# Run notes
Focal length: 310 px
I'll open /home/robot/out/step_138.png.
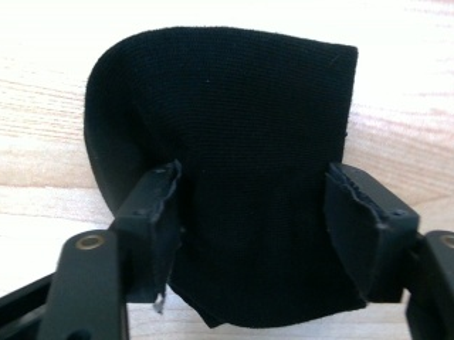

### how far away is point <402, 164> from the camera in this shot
About 11.2 cm

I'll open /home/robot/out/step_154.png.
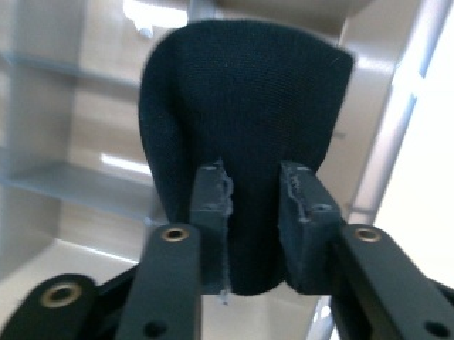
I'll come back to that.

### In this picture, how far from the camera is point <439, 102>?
About 16.2 cm

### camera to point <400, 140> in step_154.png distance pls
About 16.8 cm

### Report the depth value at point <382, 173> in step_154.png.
About 17.2 cm

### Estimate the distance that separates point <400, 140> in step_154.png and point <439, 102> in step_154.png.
About 2.7 cm

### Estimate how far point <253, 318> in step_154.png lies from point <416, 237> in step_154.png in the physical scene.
About 11.0 cm

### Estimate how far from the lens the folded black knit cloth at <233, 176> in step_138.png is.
About 8.9 cm

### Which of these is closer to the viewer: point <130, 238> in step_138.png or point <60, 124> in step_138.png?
Point <130, 238> in step_138.png

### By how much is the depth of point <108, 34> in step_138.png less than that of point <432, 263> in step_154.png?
7.5 cm

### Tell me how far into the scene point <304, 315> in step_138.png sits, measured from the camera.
About 10.0 cm

